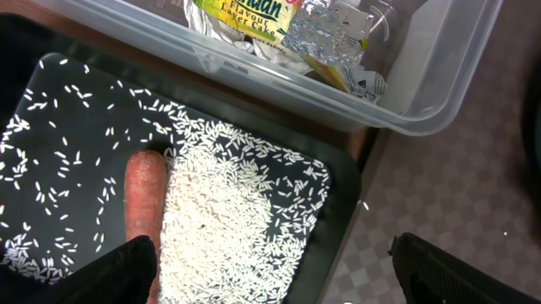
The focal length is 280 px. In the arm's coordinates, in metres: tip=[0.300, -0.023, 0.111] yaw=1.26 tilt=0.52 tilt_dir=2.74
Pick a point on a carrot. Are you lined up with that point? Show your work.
Carrot: at (145, 178)
Spot straight below the gripper: (262, 205)
Error right in the picture ≈ -0.080 m
Error up in the picture ≈ 0.020 m
Picture right, in the arm's axes = (cos(yaw), sin(yaw)) = (cos(1.26), sin(1.26)) = (0.306, 0.952)
Picture up, in the arm's axes = (-sin(yaw), cos(yaw)) = (-0.952, 0.306)
Move = error right · picture right + error up · picture up = -0.080 · (0.306, 0.952) + 0.020 · (-0.952, 0.306) = (-0.044, -0.070) m
Target = tip + move = (0.300, -0.023) + (-0.044, -0.070) = (0.256, -0.093) m
Length of the move = √((-0.044)² + (-0.070)²) = 0.083 m
Lined up (within 0.02 m)? 0.083 ≥ 0.02, so no
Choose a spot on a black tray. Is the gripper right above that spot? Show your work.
Black tray: at (29, 40)
Spot straight below the gripper: (262, 205)
Error right in the picture ≈ -0.178 m
Error up in the picture ≈ 0.122 m
Picture right, in the arm's axes = (cos(yaw), sin(yaw)) = (cos(1.26), sin(1.26)) = (0.306, 0.952)
Picture up, in the arm's axes = (-sin(yaw), cos(yaw)) = (-0.952, 0.306)
Move = error right · picture right + error up · picture up = -0.178 · (0.306, 0.952) + 0.122 · (-0.952, 0.306) = (-0.171, -0.132) m
Target = tip + move = (0.300, -0.023) + (-0.171, -0.132) = (0.129, -0.155) m
Length of the move = √((-0.171)² + (-0.132)²) = 0.216 m
Lined up (within 0.02 m)? 0.216 ≥ 0.02, so no
